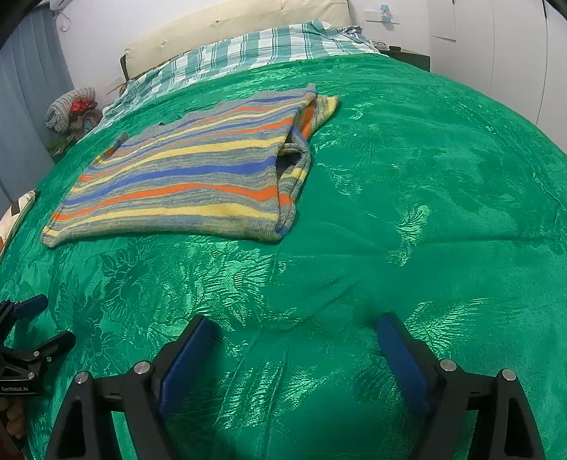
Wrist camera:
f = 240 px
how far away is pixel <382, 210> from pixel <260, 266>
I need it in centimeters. About 8.5 cm.
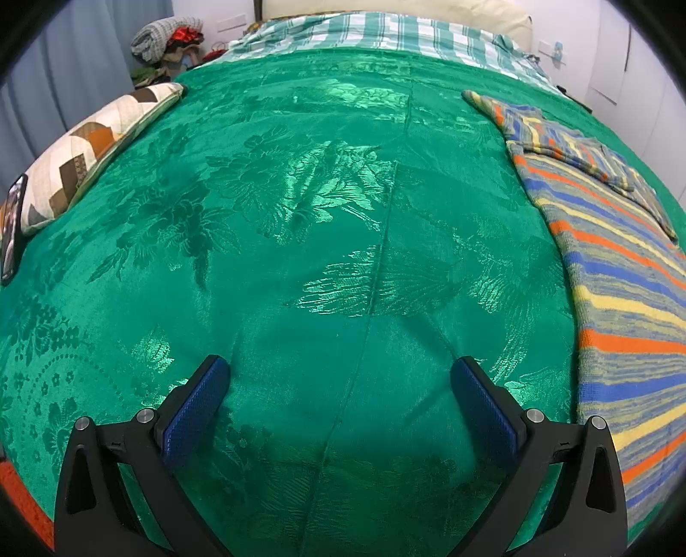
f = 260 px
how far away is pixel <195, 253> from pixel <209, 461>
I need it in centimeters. About 8.9 cm.
